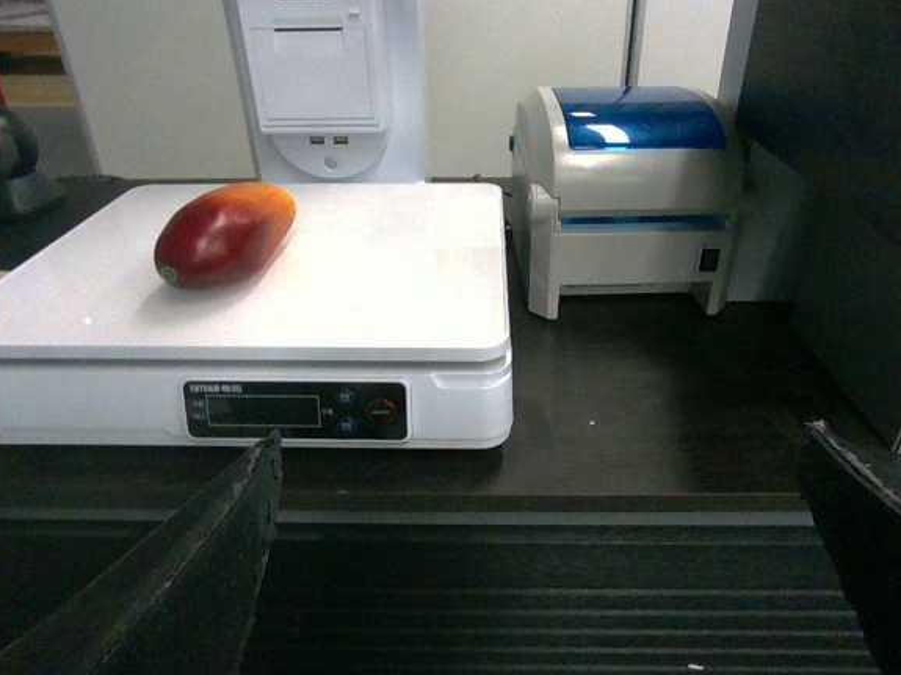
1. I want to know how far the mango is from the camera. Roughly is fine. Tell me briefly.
390 mm or so.
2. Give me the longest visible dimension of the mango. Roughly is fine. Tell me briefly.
I'd put the mango at 95 mm.
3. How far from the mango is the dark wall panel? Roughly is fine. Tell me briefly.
367 mm or so.
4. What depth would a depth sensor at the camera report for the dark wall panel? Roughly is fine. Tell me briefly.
About 324 mm from the camera.
